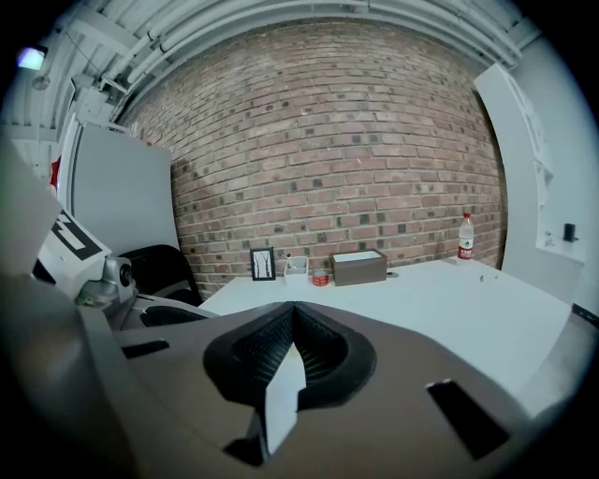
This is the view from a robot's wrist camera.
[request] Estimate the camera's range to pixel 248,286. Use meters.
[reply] 0.576 meters from the camera.
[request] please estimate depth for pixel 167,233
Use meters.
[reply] It's roughly 0.564 meters from the lens.
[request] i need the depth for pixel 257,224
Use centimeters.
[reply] About 63.3 centimeters.
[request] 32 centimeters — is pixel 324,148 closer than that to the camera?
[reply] no
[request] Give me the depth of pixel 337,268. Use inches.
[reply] It's about 19.1 inches away.
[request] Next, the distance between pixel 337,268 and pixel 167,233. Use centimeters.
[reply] roughly 81.6 centimeters
